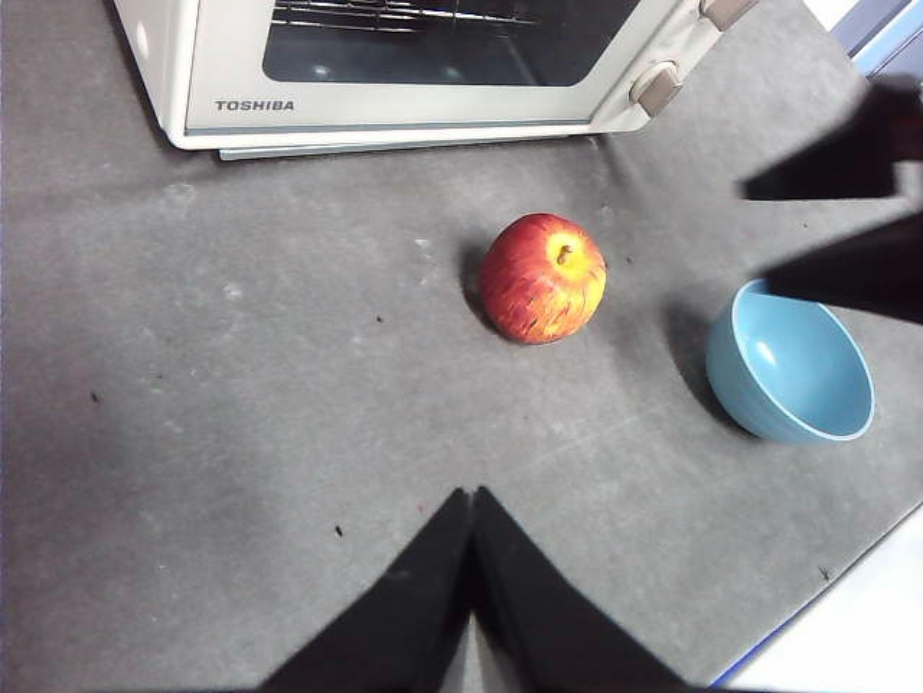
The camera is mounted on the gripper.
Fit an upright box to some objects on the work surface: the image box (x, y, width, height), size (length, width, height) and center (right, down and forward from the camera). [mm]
- red apple: [479, 214, 127, 130], [66, 57, 66], [43, -33, 397] mm

